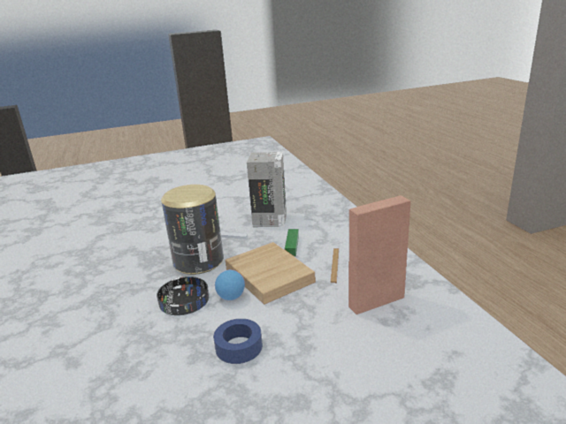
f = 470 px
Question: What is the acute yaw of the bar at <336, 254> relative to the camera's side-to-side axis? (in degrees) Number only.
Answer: 82

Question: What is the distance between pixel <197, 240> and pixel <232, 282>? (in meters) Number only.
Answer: 0.089

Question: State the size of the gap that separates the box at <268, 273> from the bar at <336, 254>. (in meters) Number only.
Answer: 0.019

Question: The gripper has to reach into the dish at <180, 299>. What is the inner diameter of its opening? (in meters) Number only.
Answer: 0.062

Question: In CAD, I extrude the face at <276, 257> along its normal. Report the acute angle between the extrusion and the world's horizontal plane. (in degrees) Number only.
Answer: 90

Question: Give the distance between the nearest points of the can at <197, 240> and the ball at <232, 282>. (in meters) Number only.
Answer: 0.052

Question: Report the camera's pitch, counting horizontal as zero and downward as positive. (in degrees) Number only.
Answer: 25

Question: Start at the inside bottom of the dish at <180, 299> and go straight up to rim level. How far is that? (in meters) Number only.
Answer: 0.012

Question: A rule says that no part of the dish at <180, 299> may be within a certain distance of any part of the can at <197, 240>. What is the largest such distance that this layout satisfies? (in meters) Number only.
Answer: 0.023

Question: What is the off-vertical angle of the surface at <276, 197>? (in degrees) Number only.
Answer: 0

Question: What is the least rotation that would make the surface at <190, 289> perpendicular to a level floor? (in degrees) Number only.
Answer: 89

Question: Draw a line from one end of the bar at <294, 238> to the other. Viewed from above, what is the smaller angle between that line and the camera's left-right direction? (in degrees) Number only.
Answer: 84

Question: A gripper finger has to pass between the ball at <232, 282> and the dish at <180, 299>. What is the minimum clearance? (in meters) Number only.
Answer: 0.010

